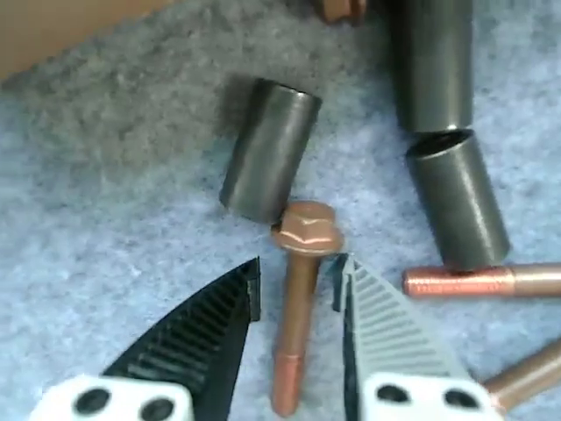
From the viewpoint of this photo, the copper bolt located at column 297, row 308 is 123 mm away.
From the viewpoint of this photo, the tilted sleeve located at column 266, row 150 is 101 mm away.
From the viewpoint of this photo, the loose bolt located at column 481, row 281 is 117 mm away.
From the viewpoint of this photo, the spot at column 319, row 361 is 136 mm away.
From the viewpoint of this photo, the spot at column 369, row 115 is 107 mm away.
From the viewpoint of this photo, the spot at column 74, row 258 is 122 mm away.
